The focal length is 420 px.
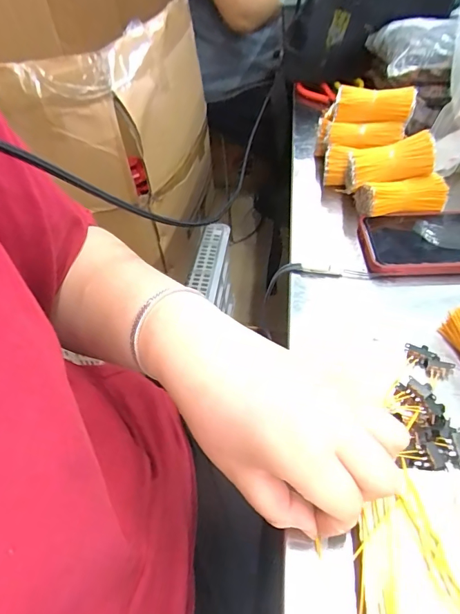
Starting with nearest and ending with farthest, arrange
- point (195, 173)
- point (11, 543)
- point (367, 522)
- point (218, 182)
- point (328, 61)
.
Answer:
point (11, 543), point (367, 522), point (328, 61), point (195, 173), point (218, 182)

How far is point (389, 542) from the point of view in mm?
226

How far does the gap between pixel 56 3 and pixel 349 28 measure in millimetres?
710

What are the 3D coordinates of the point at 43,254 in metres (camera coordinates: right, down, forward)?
(-0.121, -0.034, 0.271)

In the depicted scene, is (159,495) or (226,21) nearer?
(159,495)

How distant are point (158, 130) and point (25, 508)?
64.2cm

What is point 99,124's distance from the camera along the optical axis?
0.60m

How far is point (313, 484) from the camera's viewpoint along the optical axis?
19.5 centimetres

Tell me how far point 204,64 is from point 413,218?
86.7 centimetres

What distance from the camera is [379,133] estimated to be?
18.03 inches

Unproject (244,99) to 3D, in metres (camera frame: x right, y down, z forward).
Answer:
(0.037, -0.541, 1.088)

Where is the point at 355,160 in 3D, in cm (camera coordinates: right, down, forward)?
(12.5, -14.6, 41.7)

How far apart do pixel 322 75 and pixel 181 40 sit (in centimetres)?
25.4

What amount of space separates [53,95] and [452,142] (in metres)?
0.51

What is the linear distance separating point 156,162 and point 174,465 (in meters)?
0.51

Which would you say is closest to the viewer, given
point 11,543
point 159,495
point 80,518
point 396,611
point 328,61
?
point 11,543

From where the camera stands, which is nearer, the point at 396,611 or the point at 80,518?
the point at 80,518

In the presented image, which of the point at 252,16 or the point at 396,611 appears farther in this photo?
the point at 252,16

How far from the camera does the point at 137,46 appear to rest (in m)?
0.61

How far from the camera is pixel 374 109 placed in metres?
0.46

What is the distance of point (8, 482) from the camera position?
158 mm

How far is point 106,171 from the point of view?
66.7 centimetres

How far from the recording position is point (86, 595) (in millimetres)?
184
